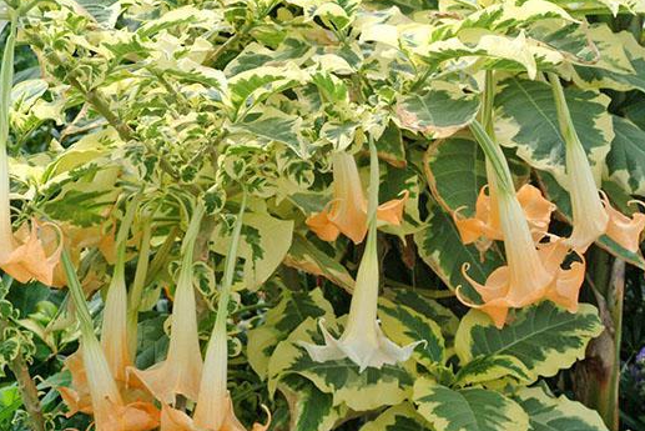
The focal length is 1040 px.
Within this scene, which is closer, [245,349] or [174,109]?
[174,109]

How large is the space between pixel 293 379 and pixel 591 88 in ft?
1.69

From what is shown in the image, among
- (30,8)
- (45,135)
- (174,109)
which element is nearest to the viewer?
(30,8)

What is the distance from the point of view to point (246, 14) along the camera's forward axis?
112 cm

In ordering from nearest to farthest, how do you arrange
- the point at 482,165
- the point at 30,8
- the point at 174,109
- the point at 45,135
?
the point at 30,8, the point at 174,109, the point at 482,165, the point at 45,135

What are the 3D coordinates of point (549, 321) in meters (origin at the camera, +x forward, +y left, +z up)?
(1.32, -0.29, -0.13)

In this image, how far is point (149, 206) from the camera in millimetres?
1121

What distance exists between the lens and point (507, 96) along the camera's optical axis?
1.26 meters

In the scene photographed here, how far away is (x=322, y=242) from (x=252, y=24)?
35 cm

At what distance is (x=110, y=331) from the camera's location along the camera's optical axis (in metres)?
1.07

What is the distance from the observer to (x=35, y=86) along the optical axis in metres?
1.08

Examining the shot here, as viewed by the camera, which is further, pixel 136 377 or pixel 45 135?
pixel 45 135

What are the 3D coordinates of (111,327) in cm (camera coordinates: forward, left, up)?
(107, 22, -12)

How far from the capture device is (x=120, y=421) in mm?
976

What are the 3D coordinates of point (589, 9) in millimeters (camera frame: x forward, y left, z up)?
(1181, -305, 235)

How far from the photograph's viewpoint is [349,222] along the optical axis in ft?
3.53

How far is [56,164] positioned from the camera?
111 cm

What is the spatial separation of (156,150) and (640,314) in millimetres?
1212

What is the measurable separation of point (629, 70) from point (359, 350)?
1.65 ft

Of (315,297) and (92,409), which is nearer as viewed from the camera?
(92,409)

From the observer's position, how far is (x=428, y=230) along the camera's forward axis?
1.31m

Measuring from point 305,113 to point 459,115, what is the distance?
0.22m

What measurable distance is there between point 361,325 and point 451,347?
1.42ft
